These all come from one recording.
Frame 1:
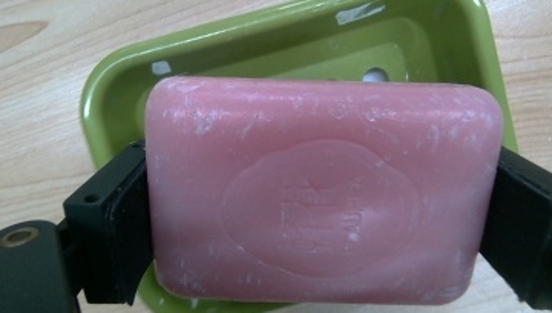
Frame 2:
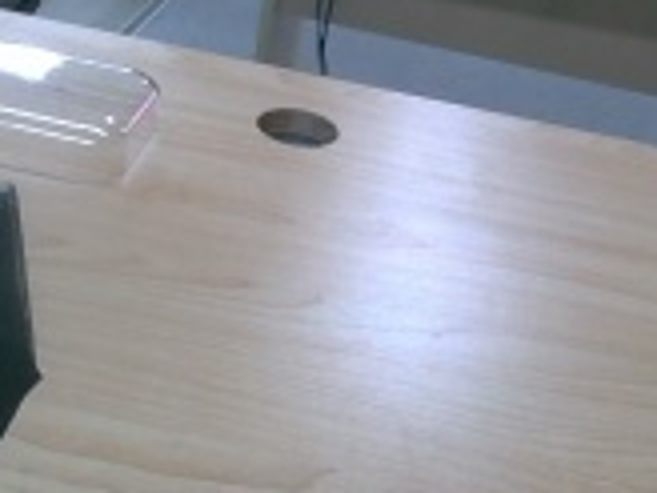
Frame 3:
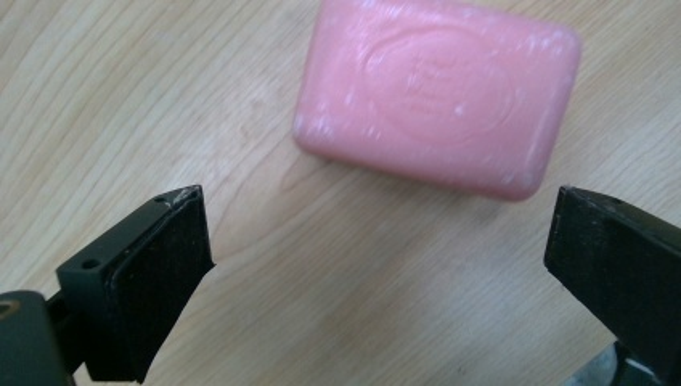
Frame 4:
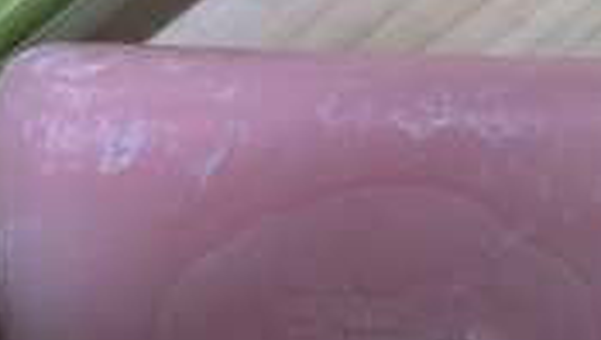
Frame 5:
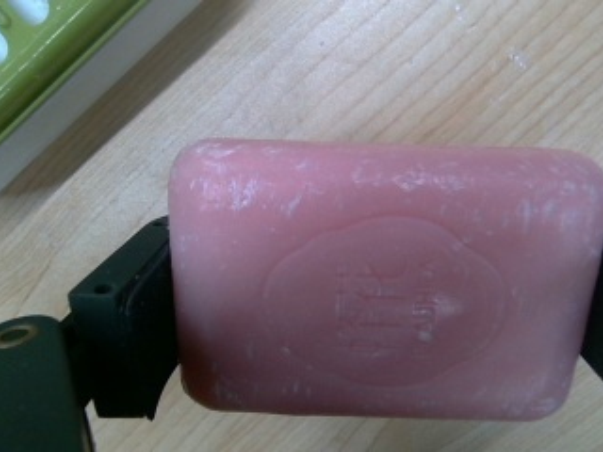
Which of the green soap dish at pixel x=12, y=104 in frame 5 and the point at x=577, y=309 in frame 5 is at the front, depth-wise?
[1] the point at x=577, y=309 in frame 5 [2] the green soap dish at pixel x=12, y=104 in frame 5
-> 1
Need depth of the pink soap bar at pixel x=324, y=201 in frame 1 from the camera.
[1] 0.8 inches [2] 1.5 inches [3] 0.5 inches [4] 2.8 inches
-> 4
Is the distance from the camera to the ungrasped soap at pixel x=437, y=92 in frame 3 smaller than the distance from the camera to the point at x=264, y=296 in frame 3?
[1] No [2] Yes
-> 2
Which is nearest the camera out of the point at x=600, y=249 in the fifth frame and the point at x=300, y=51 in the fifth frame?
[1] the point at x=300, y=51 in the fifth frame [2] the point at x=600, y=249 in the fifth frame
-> 2
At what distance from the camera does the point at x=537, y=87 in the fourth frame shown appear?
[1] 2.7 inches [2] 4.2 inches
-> 1
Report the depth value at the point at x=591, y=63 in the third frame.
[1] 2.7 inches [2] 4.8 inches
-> 2
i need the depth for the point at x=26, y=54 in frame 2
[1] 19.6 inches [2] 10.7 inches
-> 1
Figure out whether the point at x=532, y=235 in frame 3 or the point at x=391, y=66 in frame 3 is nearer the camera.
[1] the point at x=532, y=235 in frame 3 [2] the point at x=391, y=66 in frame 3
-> 2
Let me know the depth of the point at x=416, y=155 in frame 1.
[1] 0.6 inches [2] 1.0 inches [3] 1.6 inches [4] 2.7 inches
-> 4
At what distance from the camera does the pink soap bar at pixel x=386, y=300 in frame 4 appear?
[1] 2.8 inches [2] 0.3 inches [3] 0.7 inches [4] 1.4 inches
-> 1
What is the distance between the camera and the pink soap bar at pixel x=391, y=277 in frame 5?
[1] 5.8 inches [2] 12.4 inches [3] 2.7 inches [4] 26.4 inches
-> 3
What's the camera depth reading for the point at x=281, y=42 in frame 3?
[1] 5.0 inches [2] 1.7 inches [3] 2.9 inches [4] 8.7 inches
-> 1
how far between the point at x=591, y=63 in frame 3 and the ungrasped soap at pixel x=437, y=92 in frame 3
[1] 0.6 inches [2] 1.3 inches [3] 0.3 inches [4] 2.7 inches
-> 4
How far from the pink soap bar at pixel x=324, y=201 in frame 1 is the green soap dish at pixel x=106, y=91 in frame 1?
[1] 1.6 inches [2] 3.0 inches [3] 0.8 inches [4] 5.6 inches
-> 2
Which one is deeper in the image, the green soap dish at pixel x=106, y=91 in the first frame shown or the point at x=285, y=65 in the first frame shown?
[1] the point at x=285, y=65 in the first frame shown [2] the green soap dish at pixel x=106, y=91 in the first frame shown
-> 1
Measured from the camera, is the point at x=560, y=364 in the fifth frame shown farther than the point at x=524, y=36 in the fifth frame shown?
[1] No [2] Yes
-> 1
